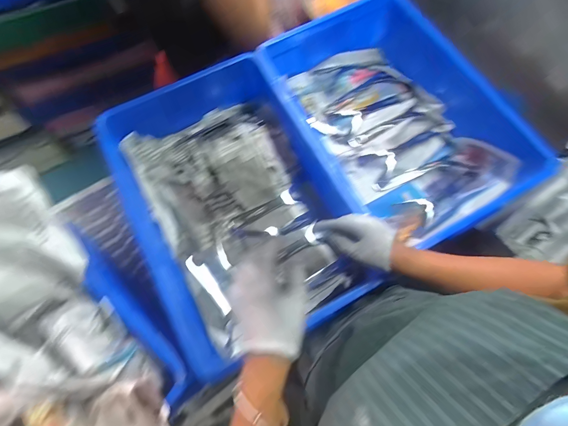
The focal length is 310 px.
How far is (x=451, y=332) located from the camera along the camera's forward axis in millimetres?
253

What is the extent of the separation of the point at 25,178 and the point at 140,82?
1.031 metres

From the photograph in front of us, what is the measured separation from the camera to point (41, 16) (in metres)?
1.083

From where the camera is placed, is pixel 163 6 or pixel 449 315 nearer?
pixel 449 315

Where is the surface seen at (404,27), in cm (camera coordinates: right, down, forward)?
(26.6, -41.1, 68.8)

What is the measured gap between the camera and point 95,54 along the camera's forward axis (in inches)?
48.49

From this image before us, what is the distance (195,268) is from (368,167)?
16.89 inches

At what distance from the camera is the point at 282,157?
2.240ft

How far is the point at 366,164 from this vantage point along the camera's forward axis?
27.57 inches

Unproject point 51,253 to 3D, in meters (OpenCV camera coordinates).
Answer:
(-0.357, 0.063, 0.480)

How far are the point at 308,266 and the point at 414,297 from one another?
0.238m

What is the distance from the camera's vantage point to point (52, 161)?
4.523 feet

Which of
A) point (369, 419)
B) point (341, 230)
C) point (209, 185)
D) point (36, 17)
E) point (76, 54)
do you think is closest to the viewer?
point (369, 419)

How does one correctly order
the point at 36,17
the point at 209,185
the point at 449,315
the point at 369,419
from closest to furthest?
the point at 369,419, the point at 449,315, the point at 209,185, the point at 36,17

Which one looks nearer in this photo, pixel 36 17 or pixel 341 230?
pixel 341 230

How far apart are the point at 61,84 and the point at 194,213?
107.5 centimetres

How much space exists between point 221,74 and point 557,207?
75.9 cm

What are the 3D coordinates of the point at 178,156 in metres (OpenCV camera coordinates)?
(-0.228, -0.123, 0.674)

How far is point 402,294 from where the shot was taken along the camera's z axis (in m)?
0.411

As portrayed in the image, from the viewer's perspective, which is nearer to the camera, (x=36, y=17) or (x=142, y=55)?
(x=36, y=17)

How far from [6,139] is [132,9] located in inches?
28.84

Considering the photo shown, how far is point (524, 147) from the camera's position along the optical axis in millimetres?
567

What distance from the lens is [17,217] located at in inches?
18.92
